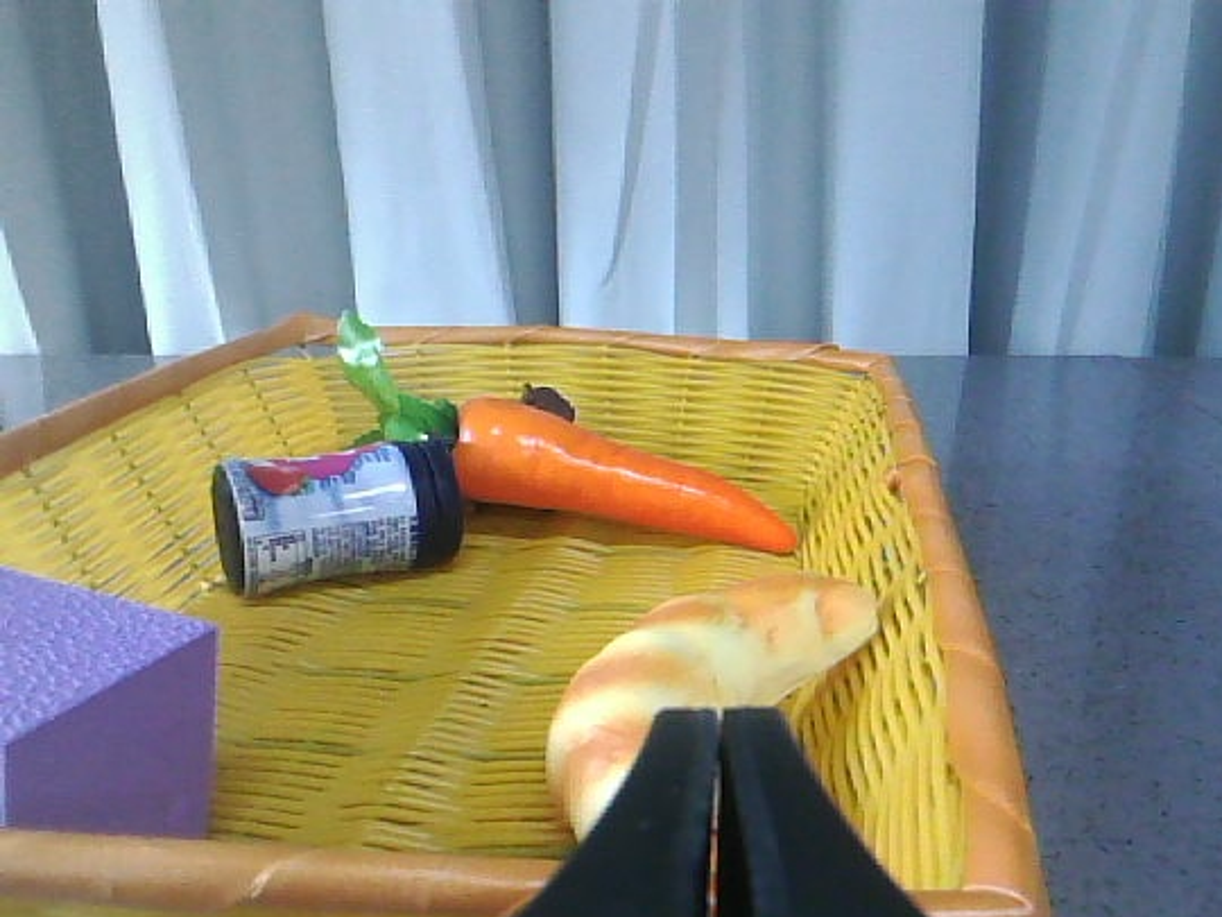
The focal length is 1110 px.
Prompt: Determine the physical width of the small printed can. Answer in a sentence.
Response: A grasp on the small printed can requires a jaw opening of about 1.7 inches.

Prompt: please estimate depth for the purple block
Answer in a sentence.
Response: The range from the camera to the purple block is 9.1 inches.

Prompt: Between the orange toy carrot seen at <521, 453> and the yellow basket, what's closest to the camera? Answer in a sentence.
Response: Comparing the orange toy carrot seen at <521, 453> with the yellow basket, the nearer to the camera is the yellow basket.

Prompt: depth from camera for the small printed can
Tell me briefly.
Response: The depth of the small printed can is 15.4 inches.

